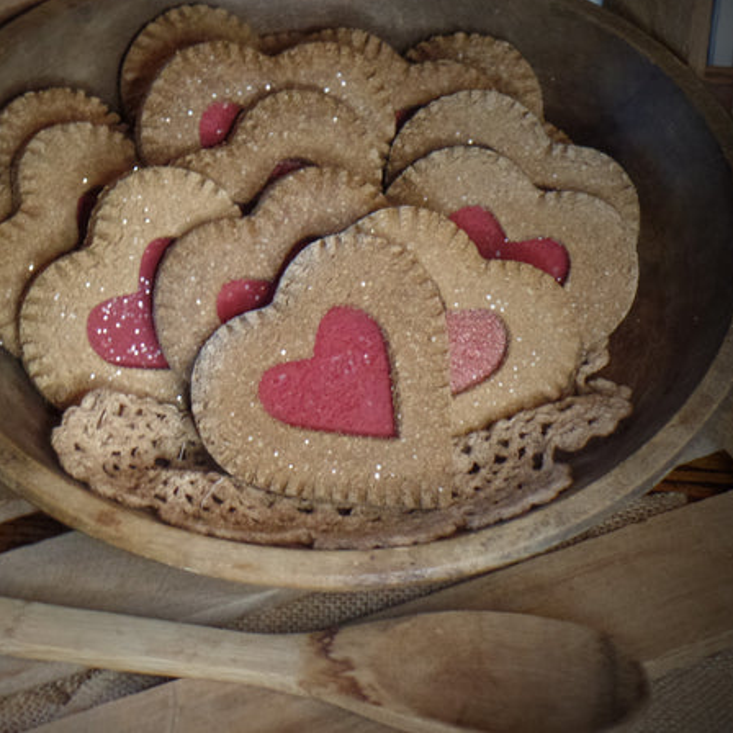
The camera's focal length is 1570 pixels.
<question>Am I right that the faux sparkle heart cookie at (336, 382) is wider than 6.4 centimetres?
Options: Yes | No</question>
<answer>Yes</answer>
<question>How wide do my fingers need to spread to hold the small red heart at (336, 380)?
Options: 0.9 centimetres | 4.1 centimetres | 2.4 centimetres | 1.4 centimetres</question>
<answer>4.1 centimetres</answer>
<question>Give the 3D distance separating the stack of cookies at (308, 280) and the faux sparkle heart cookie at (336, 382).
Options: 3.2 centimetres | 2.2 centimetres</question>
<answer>3.2 centimetres</answer>
